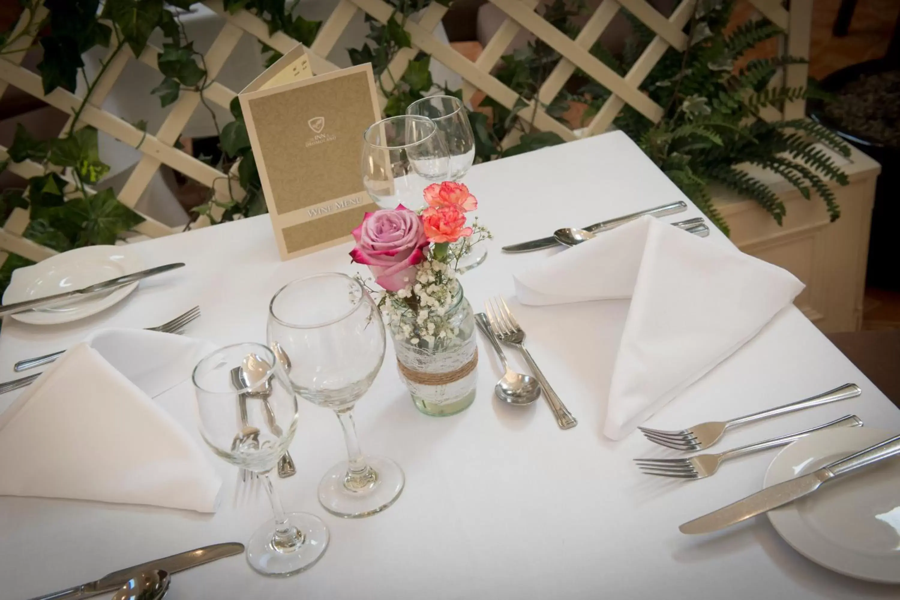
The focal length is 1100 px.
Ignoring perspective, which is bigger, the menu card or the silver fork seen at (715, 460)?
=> The menu card
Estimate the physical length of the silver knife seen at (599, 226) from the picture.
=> 19.4 centimetres
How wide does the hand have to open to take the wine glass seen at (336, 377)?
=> 6.8 centimetres
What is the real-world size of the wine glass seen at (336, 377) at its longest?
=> 18.8 centimetres
